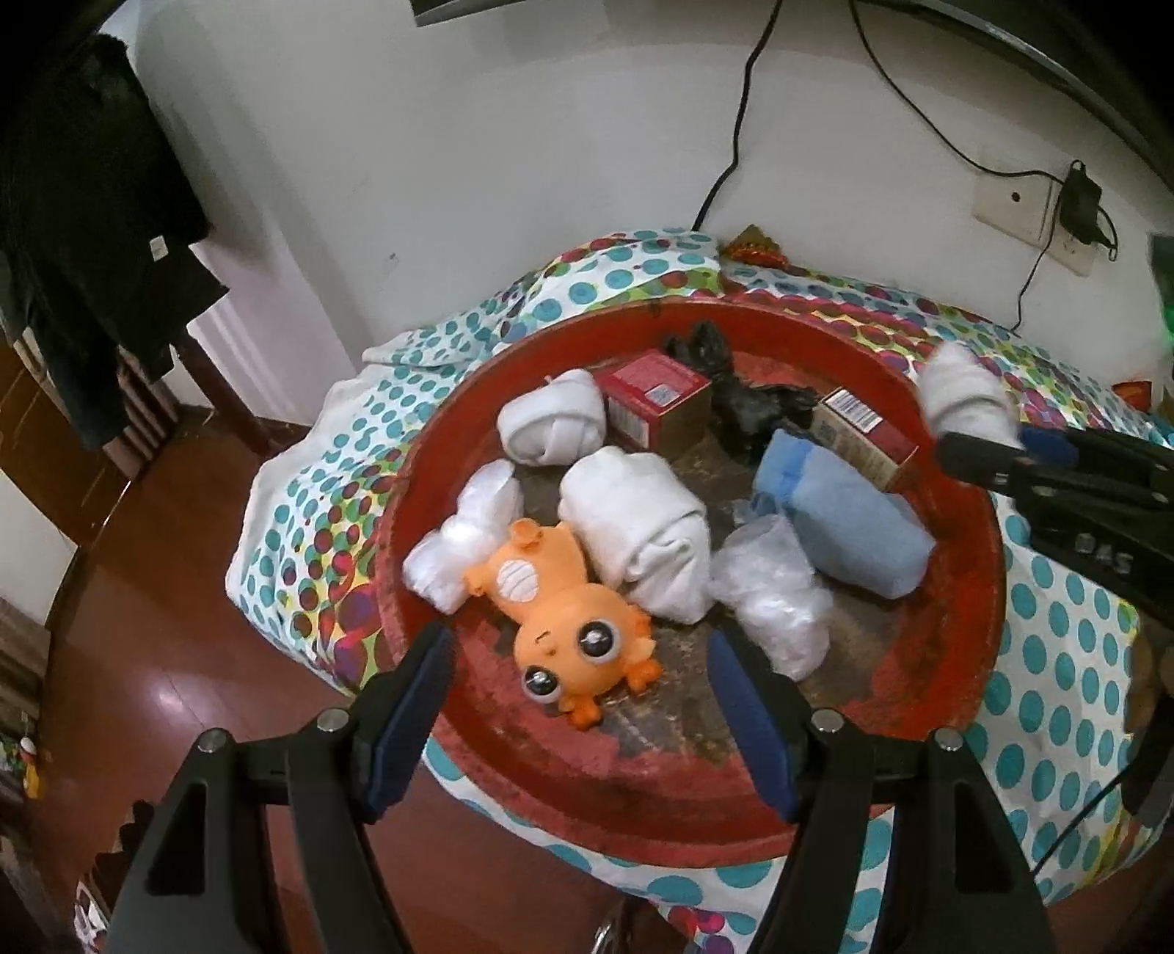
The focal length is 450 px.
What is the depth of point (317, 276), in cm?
64.4
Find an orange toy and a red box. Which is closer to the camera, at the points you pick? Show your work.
Orange toy: pixel (585, 641), depth ≈ 15.6 cm
Red box: pixel (658, 402), depth ≈ 22.3 cm
Depths: 15.6 < 22.3
Closer: orange toy
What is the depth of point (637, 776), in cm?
16.3
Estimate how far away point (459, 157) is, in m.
0.407
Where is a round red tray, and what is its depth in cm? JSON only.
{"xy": [654, 787], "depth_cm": 16.0}
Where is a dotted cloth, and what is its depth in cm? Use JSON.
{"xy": [323, 627], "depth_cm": 22.7}
